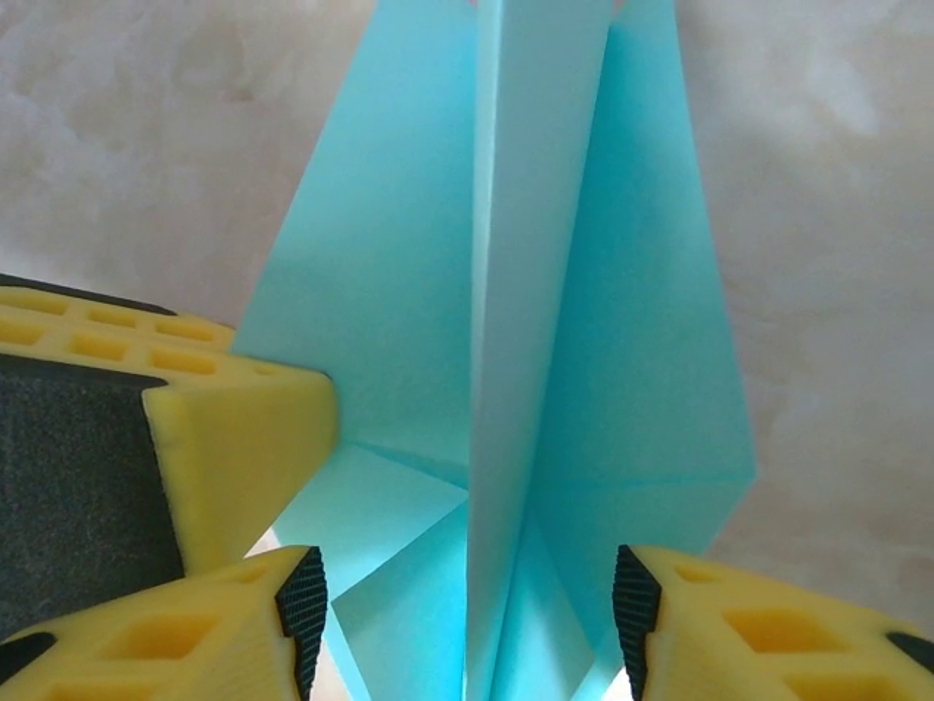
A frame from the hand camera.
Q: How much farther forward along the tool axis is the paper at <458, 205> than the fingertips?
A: Around 4.0 cm
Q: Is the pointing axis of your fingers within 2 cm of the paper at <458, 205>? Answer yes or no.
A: No
